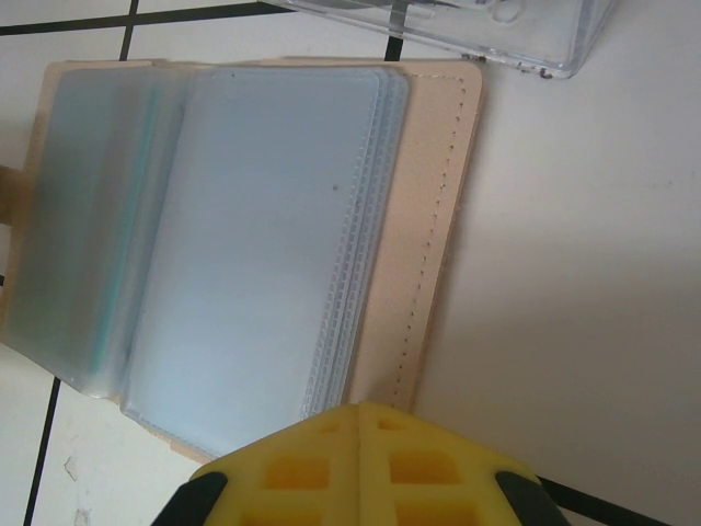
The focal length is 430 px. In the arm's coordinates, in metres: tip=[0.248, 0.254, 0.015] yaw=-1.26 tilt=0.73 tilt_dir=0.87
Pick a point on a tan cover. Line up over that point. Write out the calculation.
Tan cover: at (433, 219)
Spot straight below the gripper: (369, 422)
Offset right in the picture ~ 0.018 m
Offset up in the picture ~ 0.044 m
Picture right, in the arm's axes = (cos(yaw), sin(yaw)) = (cos(-1.26), sin(-1.26)) = (0.306, -0.952)
Picture up, in the arm's axes = (-sin(yaw), cos(yaw)) = (0.952, 0.306)
Move = offset right * picture right + offset up * picture up = 0.018 * (0.306, -0.952) + 0.044 * (0.952, 0.306) = (0.047, -0.004) m
Goal = tip + move = (0.248, 0.254) + (0.047, -0.004) = (0.295, 0.250) m
Length of the move = sqrt(0.047**2 + (-0.004)**2) = 0.047 m
Lined up already (within 0.02 m)? 0.047 >= 0.02, so no
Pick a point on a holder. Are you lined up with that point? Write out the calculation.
Holder: at (252, 230)
Spot straight below the gripper: (369, 422)
Offset right in the picture ~ -0.025 m
Offset up in the picture ~ 0.046 m
Picture right, in the arm's axes = (cos(yaw), sin(yaw)) = (cos(-1.26), sin(-1.26)) = (0.306, -0.952)
Picture up, in the arm's axes = (-sin(yaw), cos(yaw)) = (0.952, 0.306)
Move = offset right * picture right + offset up * picture up = -0.025 * (0.306, -0.952) + 0.046 * (0.952, 0.306) = (0.036, 0.038) m
Goal = tip + move = (0.248, 0.254) + (0.036, 0.038) = (0.284, 0.292) m
Length of the move = sqrt(0.036**2 + 0.038**2) = 0.052 m
Lined up (within 0.02 m)? 0.052 >= 0.02, so no
